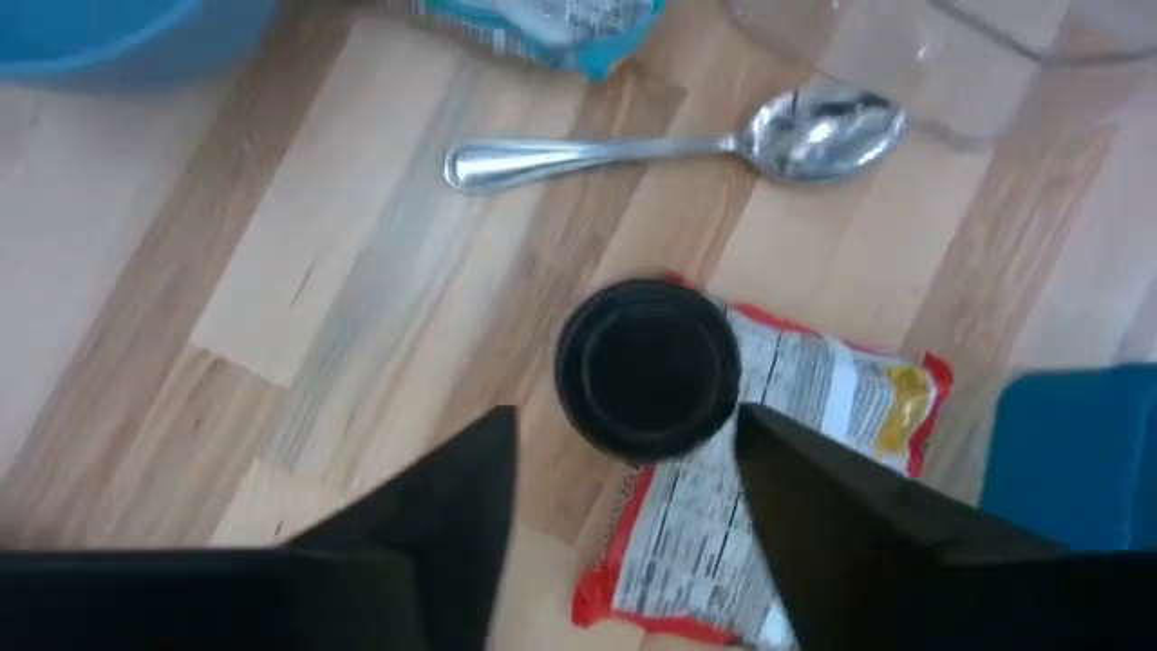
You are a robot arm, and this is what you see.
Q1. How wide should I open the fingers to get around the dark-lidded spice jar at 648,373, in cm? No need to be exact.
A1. 5 centimetres

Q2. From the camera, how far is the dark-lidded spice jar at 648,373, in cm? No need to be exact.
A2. 14 centimetres

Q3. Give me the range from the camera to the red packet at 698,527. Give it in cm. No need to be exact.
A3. 21 centimetres

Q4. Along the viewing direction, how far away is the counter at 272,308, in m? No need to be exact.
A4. 0.24 metres

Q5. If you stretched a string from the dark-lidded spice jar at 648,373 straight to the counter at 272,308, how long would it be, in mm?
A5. 173 millimetres

